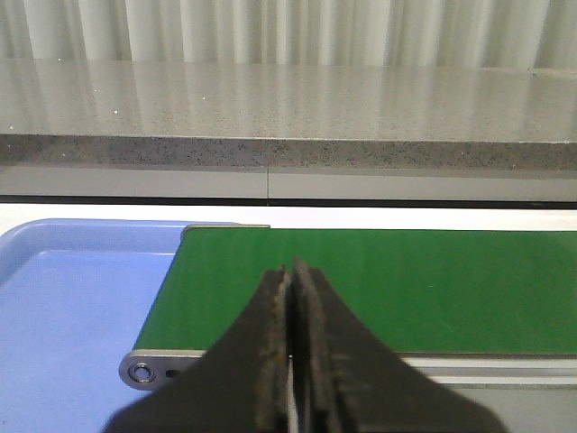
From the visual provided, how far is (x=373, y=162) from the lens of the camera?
56.5 cm

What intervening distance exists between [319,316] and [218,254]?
0.922 feet

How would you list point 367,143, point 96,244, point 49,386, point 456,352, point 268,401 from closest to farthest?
1. point 268,401
2. point 456,352
3. point 49,386
4. point 96,244
5. point 367,143

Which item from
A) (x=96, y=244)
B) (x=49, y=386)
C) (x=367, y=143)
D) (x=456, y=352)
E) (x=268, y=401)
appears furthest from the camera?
(x=367, y=143)

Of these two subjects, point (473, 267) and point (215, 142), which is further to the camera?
point (215, 142)

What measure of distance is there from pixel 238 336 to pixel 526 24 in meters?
1.123

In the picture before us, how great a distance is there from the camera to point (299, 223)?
542mm

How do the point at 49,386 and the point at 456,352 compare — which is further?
the point at 49,386

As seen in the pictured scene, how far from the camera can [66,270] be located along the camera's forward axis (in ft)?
1.479

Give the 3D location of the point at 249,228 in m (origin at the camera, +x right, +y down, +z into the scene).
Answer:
(-0.036, 0.029, 0.397)

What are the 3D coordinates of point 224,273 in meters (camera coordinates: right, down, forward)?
(-0.049, 0.059, 0.338)

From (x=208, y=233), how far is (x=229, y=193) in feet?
0.683

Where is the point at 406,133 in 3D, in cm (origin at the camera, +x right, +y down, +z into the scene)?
(15.1, -8.2, 57.3)

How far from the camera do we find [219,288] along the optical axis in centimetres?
32.2

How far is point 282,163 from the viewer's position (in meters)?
0.568

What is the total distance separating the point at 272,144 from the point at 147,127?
0.565ft

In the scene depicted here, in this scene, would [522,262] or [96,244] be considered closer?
[522,262]

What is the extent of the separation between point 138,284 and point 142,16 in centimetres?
77.1

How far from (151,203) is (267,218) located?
0.167 m

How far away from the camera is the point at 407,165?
56.6 centimetres

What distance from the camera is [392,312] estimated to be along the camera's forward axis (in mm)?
297

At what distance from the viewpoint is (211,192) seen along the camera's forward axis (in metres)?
0.594

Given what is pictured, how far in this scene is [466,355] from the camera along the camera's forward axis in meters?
0.263
